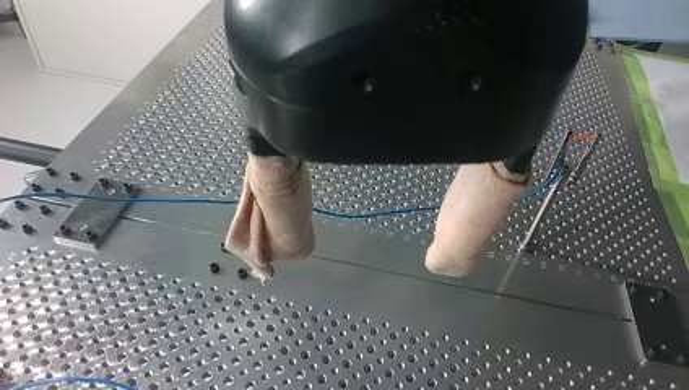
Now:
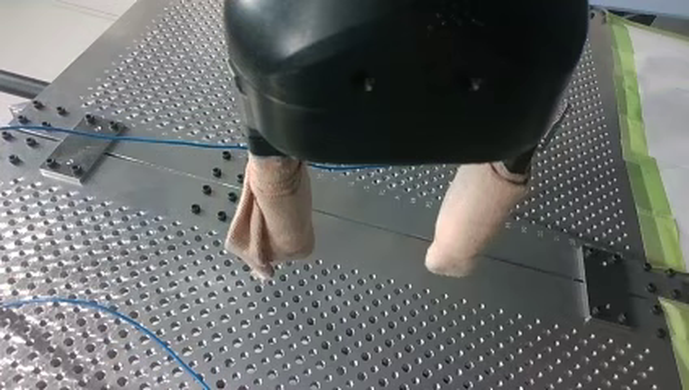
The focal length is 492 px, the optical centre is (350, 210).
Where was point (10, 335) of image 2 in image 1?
out of view
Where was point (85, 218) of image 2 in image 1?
[100, 285]
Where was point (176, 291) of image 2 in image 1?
[197, 359]
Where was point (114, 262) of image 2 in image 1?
[132, 330]
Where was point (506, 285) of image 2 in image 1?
[549, 330]
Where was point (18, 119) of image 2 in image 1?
[31, 187]
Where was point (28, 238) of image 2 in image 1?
[41, 310]
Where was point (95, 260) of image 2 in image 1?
[111, 330]
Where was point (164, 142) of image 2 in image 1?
[180, 201]
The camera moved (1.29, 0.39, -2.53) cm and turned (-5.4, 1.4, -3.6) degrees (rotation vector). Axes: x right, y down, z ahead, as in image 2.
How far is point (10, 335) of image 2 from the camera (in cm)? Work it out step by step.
Match in image 1: out of view, so can't triangulate
Depth by eye: about 43.3 cm
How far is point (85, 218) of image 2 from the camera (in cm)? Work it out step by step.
Match in image 1: (100, 285)
Lens distortion: small
With the camera's turn undone = (100, 285) rotated by (5.4, -1.4, 3.6) degrees = (84, 223)
Parallax in y = 223 - 218 = 5 px, too small to triangulate
Depth by eye: about 52.1 cm
